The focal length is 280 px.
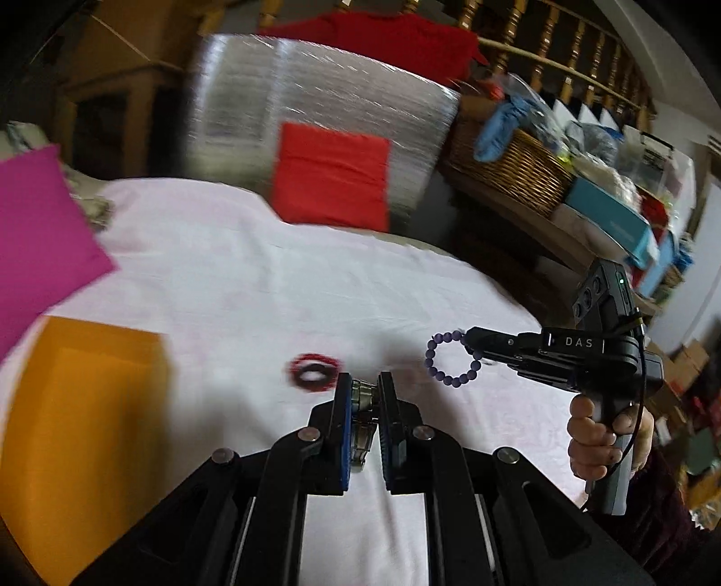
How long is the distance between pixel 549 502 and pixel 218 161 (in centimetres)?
113.4

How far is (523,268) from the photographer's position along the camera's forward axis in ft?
3.093

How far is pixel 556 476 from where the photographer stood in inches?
10.99

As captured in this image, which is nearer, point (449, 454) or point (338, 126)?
point (449, 454)

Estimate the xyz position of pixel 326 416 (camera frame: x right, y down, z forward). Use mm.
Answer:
(-12, 38, 92)

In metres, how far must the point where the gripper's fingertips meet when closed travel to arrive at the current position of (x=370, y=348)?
0.260

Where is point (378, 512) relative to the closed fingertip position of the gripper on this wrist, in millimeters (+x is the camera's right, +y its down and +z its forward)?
(19, 162, 85)

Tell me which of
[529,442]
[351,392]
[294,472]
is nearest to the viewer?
[294,472]

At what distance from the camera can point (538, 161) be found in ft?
2.073

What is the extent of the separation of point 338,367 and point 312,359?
3.4cm

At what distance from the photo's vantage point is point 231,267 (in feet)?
1.499

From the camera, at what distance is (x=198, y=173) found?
2.711 ft

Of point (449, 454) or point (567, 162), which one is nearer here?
point (449, 454)

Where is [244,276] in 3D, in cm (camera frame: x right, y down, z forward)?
(-19.7, -5.5, 44.5)

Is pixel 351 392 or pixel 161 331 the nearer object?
pixel 351 392

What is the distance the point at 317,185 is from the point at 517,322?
2.290ft

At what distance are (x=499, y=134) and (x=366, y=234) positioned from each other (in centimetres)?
52.4

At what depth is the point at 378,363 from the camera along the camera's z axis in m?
0.369

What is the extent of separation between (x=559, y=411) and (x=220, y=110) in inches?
50.25

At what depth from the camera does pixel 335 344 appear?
14.82 inches

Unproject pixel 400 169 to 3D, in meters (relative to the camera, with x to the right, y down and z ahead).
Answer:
(0.165, -0.560, 1.004)

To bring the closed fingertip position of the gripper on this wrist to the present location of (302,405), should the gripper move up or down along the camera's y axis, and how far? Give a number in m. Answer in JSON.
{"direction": "down", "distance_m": 0.073}

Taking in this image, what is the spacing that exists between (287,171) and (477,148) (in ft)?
1.920

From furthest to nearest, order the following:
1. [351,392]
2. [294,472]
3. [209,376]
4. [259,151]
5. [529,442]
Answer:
[259,151]
[529,442]
[209,376]
[351,392]
[294,472]

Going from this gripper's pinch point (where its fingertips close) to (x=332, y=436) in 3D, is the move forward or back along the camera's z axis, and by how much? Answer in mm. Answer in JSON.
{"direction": "back", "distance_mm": 51}

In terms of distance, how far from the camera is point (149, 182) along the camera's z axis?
0.497m

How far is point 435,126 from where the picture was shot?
897 millimetres
